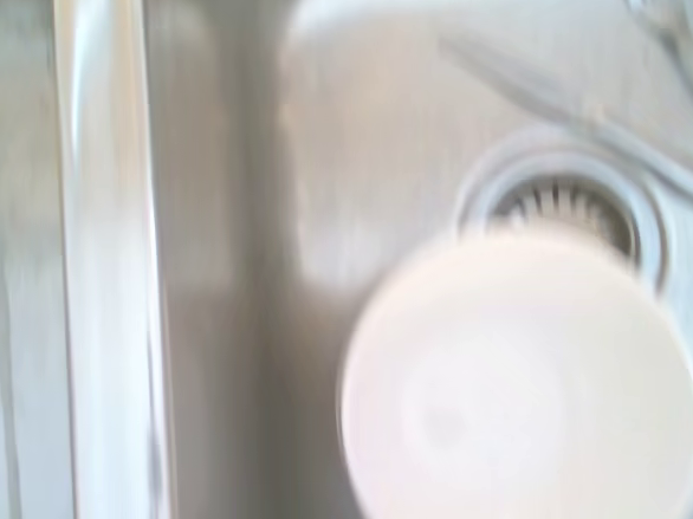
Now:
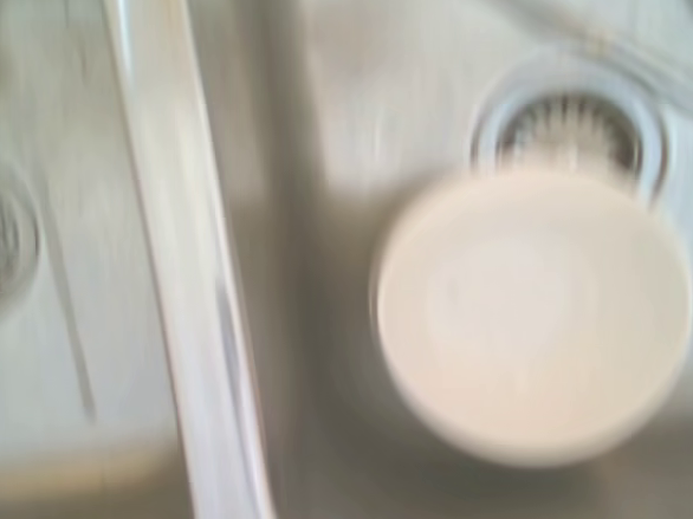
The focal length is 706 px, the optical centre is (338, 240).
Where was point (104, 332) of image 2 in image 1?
[48, 430]
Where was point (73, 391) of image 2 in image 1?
[5, 496]
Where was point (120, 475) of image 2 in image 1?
out of view
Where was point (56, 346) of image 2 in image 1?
out of view
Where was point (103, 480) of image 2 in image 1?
out of view
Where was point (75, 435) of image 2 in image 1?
out of view
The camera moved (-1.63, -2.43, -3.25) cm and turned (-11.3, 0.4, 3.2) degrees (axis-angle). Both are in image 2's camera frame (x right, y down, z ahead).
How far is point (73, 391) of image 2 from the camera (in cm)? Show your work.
In image 1: (5, 496)
Lens distortion: small
Without the rotation = (5, 496) rotated by (11.3, -0.4, -3.2) degrees = (27, 365)
Shift in x = 27 - 73 = -46 px
Pixels from centre = 27 - 338 = -311 px
Depth = (focal length * move right - pixels from centre * move ahead) / shift = (706 * (-1.63) - (-311) * (-3.25)) / (-46) = (-1150.78 - 1010.75) / (-46) = -2161.53 / (-46) = 47.0 cm
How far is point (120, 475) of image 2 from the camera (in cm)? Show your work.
In image 1: out of view, so can't triangulate
Depth by eye ~ 47.2 cm
